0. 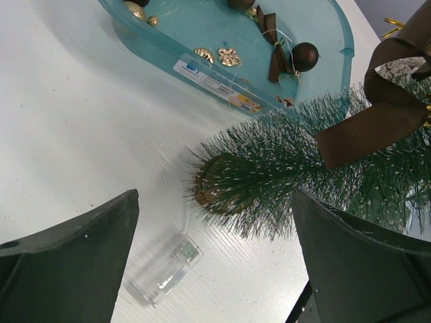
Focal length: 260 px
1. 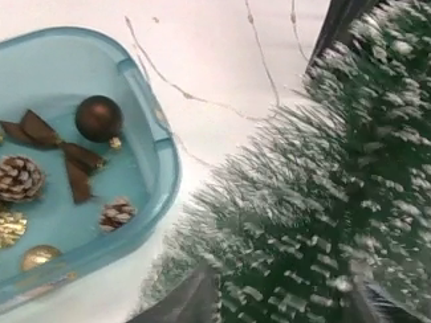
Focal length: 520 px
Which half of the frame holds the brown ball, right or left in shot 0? right
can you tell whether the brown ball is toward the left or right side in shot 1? left
